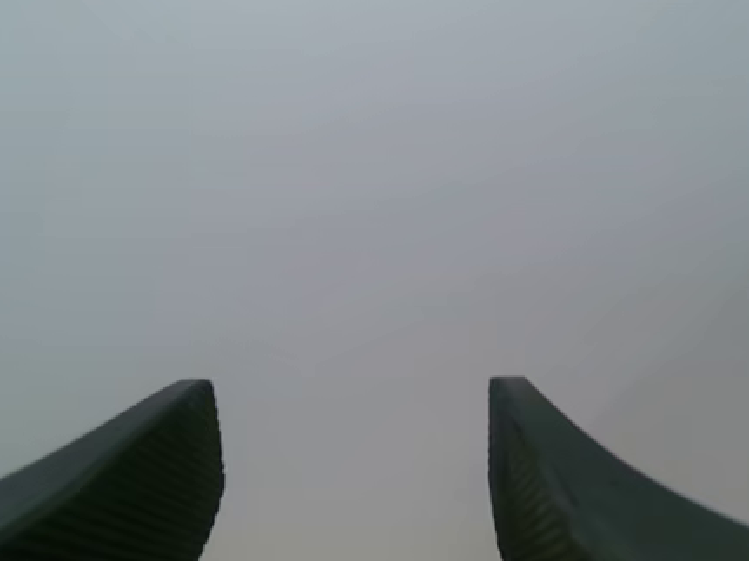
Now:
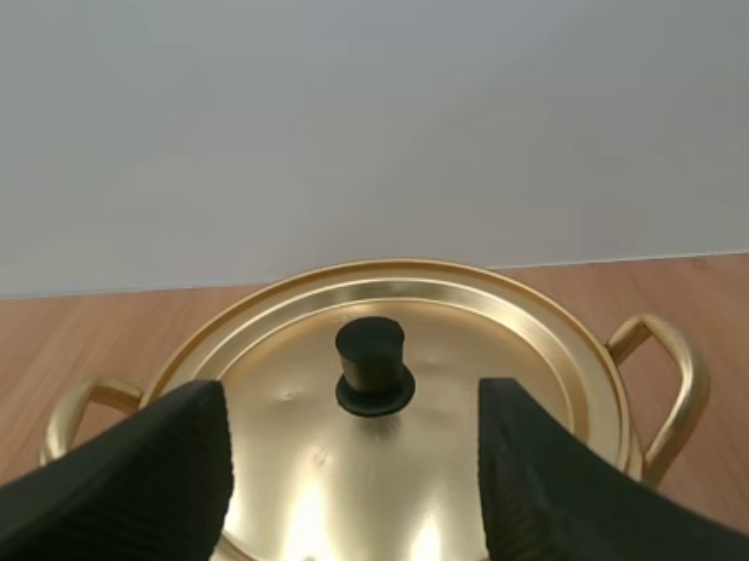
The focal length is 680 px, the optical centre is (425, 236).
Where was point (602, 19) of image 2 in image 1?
[635, 406]
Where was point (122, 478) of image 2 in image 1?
on the gripper
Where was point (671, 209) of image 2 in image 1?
hidden
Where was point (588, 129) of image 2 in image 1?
hidden
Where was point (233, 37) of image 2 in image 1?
[324, 460]
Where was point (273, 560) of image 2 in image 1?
out of view
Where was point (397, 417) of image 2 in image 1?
out of view
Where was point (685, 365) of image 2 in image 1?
out of view
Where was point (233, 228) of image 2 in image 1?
out of view
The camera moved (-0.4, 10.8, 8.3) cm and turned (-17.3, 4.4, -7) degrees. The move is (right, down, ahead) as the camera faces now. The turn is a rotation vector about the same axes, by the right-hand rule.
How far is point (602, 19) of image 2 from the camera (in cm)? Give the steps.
Match in image 1: (635, 406)
Lens distortion: small
Without the rotation = (635, 406) rotated by (17.3, -4.4, 7) degrees = (564, 216)
Disparity in y = 216 - 19 = 197 px
Pixels from centre = 216 - 236 = -20 px
Depth = (focal length · move down - pixels from centre · move ahead) / disparity = (680 · 10.8 - (-20) · 8.3) / 197 = (7344 - (-166)) / 197 = 7510 / 197 = 38.1 cm
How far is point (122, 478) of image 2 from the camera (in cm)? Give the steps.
Match in image 1: it moves with the camera, so can't triangulate
Estimated depth ≈ 8.4 cm
